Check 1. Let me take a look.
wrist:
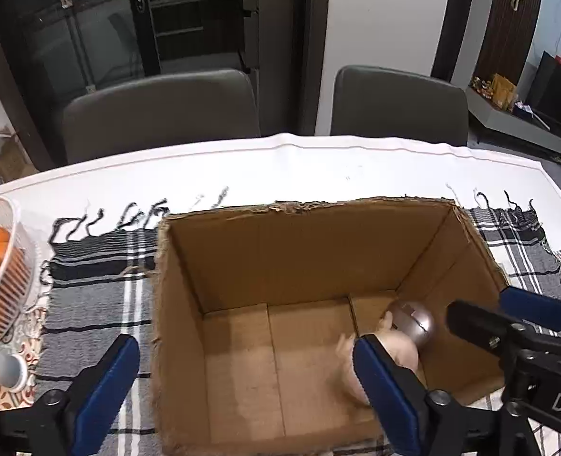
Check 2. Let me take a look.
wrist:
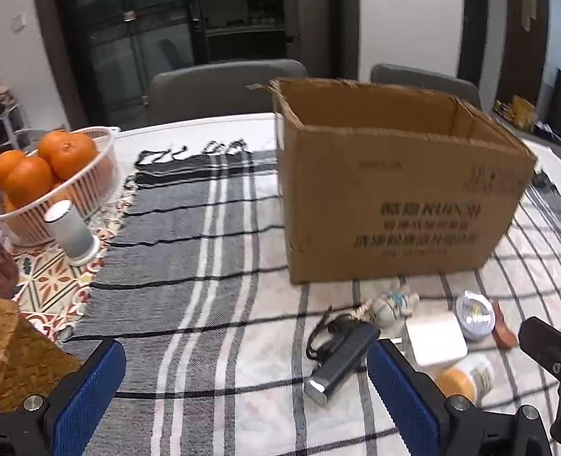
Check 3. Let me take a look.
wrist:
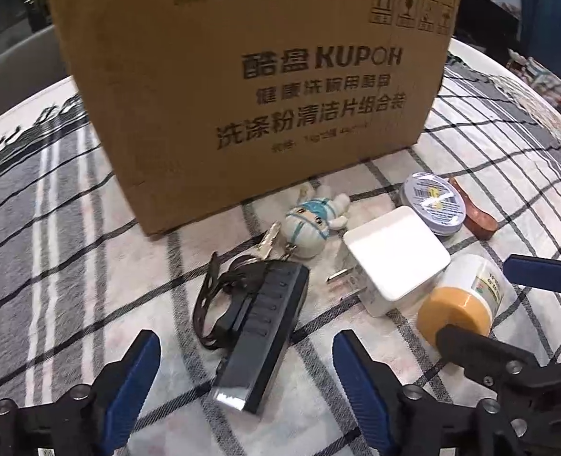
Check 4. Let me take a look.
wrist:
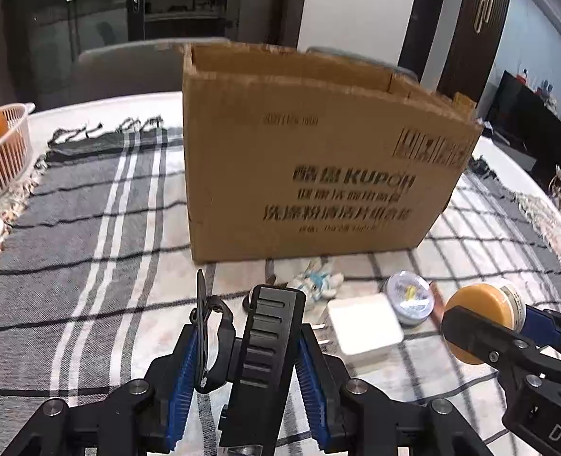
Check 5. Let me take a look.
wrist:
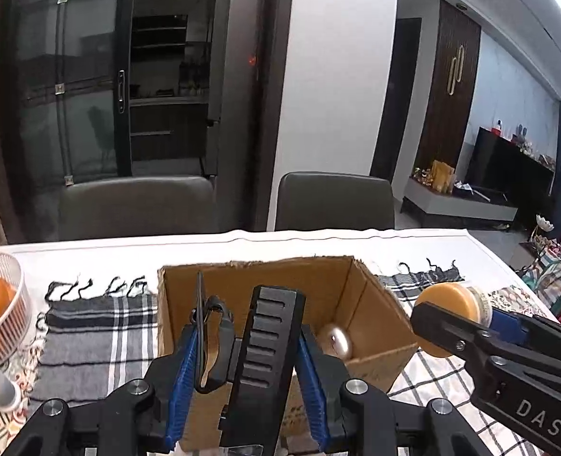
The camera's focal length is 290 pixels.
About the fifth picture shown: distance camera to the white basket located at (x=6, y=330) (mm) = 254
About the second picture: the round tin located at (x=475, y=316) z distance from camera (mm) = 222
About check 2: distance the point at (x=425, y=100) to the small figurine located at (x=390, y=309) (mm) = 241
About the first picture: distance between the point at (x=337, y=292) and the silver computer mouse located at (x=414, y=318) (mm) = 87
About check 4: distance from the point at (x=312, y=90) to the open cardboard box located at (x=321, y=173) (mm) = 60
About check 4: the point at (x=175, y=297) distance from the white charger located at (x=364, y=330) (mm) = 144
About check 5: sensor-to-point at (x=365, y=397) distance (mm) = 68
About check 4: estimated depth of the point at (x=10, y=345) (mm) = 141
